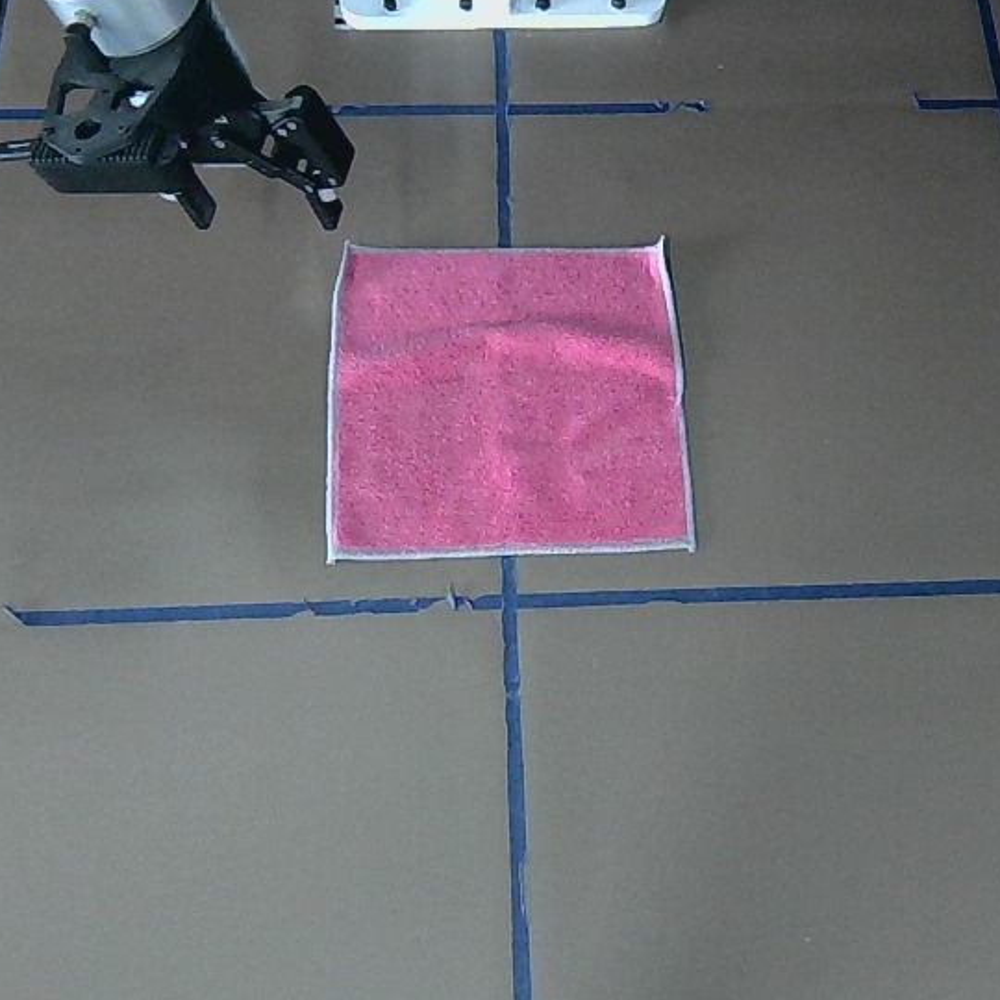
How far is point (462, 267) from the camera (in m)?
0.929
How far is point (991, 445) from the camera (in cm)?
89.4
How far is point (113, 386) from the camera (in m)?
0.883
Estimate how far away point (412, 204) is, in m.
0.960
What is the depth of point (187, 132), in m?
0.720
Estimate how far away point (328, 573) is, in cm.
83.9
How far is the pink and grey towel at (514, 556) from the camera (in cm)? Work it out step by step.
Edges: (330, 563), (697, 549)
Actual span ~ 24.3 cm
Apparent span = sqrt((697 - 330)**2 + (563 - 549)**2) = 367 px
Focal length ~ 1280 px
Distance = focal length * actual span / apparent span = 1280 * 24.3 / 367 = 84.8 cm
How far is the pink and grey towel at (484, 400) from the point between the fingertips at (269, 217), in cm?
18.7
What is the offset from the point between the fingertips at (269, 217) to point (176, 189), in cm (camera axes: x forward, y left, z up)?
-3.2, 5.0, 1.2
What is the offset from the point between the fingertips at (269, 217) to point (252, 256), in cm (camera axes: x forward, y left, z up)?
9.2, 3.6, -1.2
